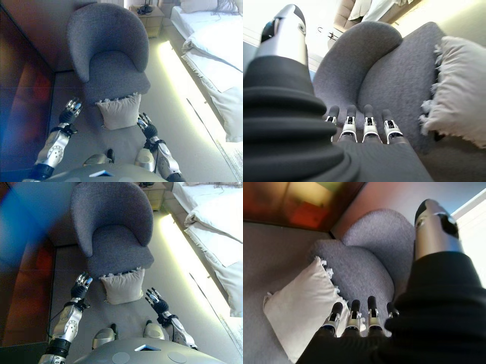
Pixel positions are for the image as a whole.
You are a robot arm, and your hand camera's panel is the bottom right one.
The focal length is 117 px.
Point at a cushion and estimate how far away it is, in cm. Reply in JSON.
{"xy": [303, 305], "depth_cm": 47.0}
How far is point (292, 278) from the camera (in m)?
0.753
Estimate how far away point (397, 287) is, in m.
0.894
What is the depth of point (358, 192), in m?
1.122
